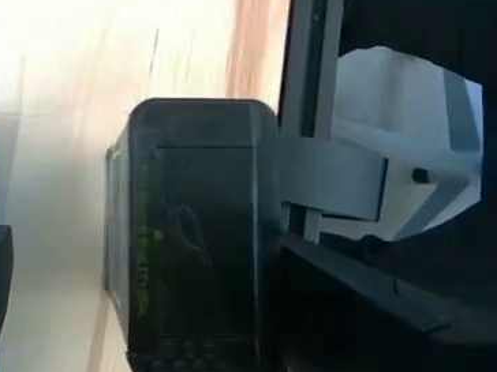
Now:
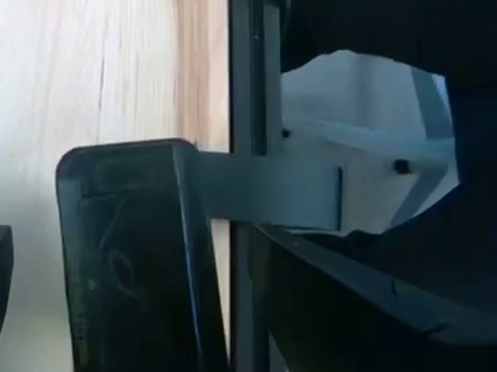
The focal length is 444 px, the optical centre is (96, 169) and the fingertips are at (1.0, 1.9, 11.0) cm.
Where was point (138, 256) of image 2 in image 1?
[205, 213]
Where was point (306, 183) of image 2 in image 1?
[352, 170]
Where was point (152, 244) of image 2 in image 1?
[220, 203]
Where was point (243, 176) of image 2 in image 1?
[290, 155]
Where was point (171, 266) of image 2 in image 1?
[236, 228]
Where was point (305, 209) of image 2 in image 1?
[346, 195]
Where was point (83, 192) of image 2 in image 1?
[158, 142]
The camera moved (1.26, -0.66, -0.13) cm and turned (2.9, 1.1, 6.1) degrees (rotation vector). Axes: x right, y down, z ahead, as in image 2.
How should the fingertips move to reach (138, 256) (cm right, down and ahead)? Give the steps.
Same point in image 1: (205, 213)
Lens distortion: small
Without the rotation = (205, 213) rotated by (-2.9, -1.1, -6.1) degrees = (202, 224)
Shift in x = 202 − 138 = 64 px
Pixels from centre = 202 − 96 = 106 px
Depth = (focal length × move right − pixels from centre × move ahead) ÷ shift = (444 × 1.26 − 106 × (-0.13)) ÷ 64 = (559.44 − (-13.78)) ÷ 64 = 573.22 ÷ 64 = 9.0 cm
Right of the camera = (x − centre x) × depth ÷ focal length = (138 − 96) × 9.0 ÷ 444 = 0.9 cm
Down from the camera = (y − centre y) × depth ÷ focal length = (256 − 169) × 9.0 ÷ 444 = 1.8 cm
From the fingertips = (right, down, depth) − fingertips = (0.9, 1.8, 9.0) − (1.0, 1.9, 11.0) = (-0.1, -0.1, -2.0) cm
Is that point where the fingertips would close? yes
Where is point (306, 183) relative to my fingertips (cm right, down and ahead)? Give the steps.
Same point in image 1: (352, 170)
Lens distortion: small
Without the rotation = (352, 170) rotated by (-2.9, -1.1, -6.1) degrees = (341, 166)
Shift in x = 341 − 306 = 35 px
Pixels from centre = 341 − 96 = 245 px
Depth = (focal length × move right − pixels from centre × move ahead) ÷ shift = (444 × 1.26 − 245 × (-0.13)) ÷ 35 = (559.44 − (-31.85)) ÷ 35 = 591.29 ÷ 35 = 16.9 cm
Right of the camera = (x − centre x) × depth ÷ focal length = (306 − 96) × 16.9 ÷ 444 = 8.0 cm
Down from the camera = (y − centre y) × depth ÷ focal length = (183 − 169) × 16.9 ÷ 444 = 0.5 cm
From the fingertips = (right, down, depth) − fingertips = (8.0, 0.5, 16.9) − (1.0, 1.9, 11.0) = (7.0, -1.4, 5.9) cm
Is that point where the fingertips would close? no
